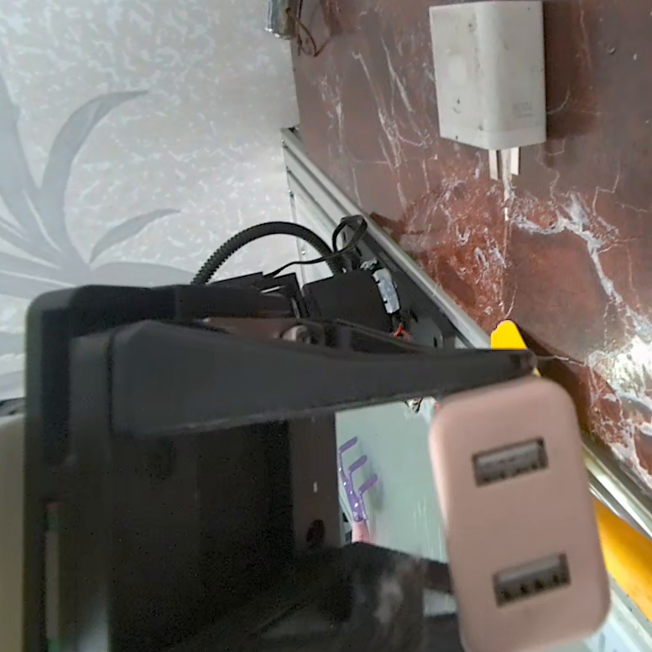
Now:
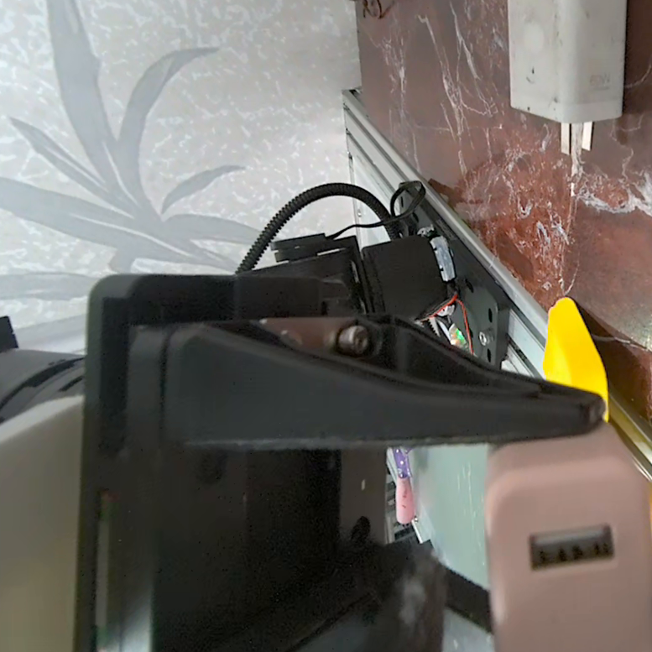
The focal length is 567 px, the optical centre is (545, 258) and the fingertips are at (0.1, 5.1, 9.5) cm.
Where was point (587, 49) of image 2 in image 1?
[508, 79]
